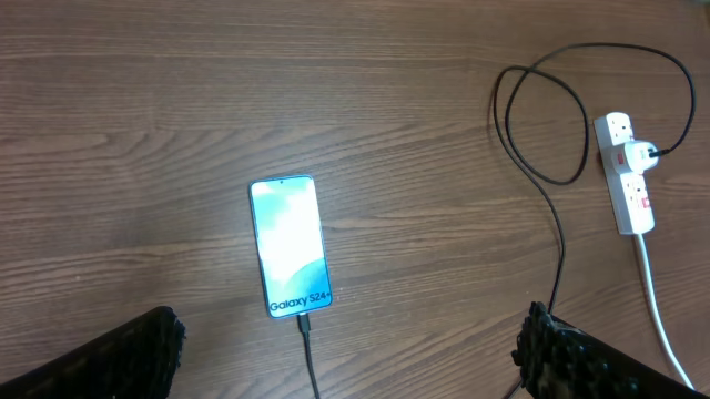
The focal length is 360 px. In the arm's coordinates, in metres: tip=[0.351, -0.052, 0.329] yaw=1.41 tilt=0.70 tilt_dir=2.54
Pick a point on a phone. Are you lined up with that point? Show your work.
Phone: at (284, 201)
Spot straight below the gripper: (254, 273)
Gap right in the picture ≈ 0.029 m
Gap up in the picture ≈ 0.084 m
Picture right, in the arm's axes = (cos(yaw), sin(yaw)) = (cos(1.41), sin(1.41)) = (0.160, 0.987)
Picture up, in the arm's axes = (-sin(yaw), cos(yaw)) = (-0.987, 0.160)
Move = gap right × picture right + gap up × picture up = 0.029 × (0.160, 0.987) + 0.084 × (-0.987, 0.160) = (-0.078, 0.042) m
Goal = tip + move = (0.351, -0.052) + (-0.078, 0.042) = (0.273, -0.010) m
Distance to move = √((-0.078)² + 0.042²) = 0.089 m
Lined up (within 0.02 m)? 0.089 ≥ 0.02, so no
